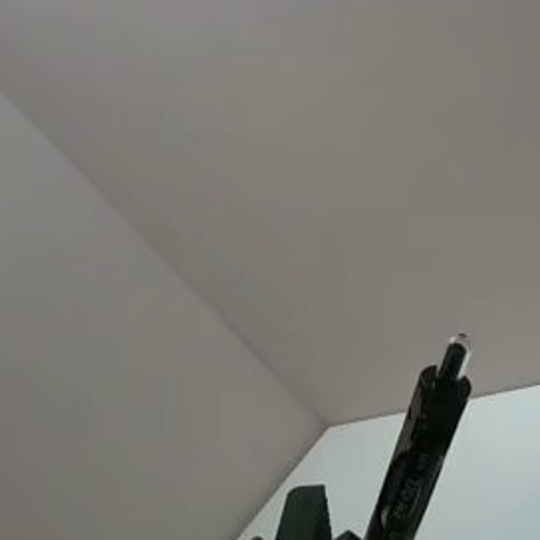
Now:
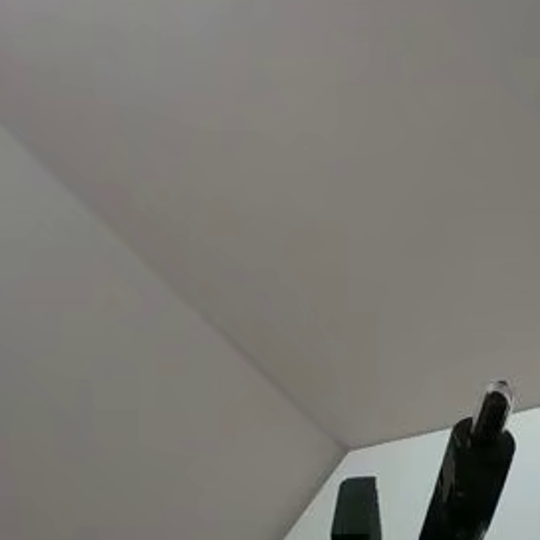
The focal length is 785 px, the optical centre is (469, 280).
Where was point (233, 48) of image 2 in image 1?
[234, 32]
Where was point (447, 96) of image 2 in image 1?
[437, 88]
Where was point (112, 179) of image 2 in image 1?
[109, 152]
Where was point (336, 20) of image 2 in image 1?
[334, 11]
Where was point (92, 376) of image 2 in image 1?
[82, 342]
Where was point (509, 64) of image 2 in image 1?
[496, 61]
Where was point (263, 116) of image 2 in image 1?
[260, 98]
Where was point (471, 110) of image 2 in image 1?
[459, 102]
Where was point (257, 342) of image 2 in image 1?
[243, 317]
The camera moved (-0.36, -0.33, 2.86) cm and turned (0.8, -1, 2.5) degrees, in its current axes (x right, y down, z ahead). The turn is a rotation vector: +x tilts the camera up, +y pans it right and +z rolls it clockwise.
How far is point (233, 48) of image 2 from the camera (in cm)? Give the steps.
Same point in image 1: (234, 32)
Lens distortion: small
Corrected for the turn = (234, 32) rotated by (-0.8, 1, -2.5) degrees = (240, 55)
Disparity in x = 240 − 233 = 7 px, too small to triangulate
Estimated depth ≈ 54.5 cm
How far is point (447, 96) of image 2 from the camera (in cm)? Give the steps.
Same point in image 1: (437, 88)
Lens distortion: small
Corrected for the turn = (437, 88) rotated by (-0.8, 1, -2.5) degrees = (443, 101)
Disparity in y = 101 − 96 = 5 px, too small to triangulate
Estimated depth ≈ 48.5 cm
